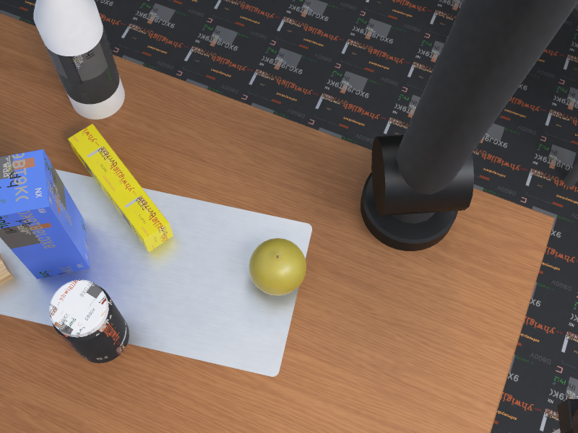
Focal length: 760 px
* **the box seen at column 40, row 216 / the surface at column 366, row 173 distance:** 17.4 inches
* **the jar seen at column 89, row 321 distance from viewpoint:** 32.2 inches
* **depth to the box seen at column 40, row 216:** 32.3 inches
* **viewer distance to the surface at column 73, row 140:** 39.7 inches
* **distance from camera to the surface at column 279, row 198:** 40.5 inches
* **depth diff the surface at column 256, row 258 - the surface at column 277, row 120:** -5.8 inches
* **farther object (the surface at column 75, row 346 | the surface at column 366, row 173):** The surface at column 366, row 173
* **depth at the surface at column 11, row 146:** 41.5 inches
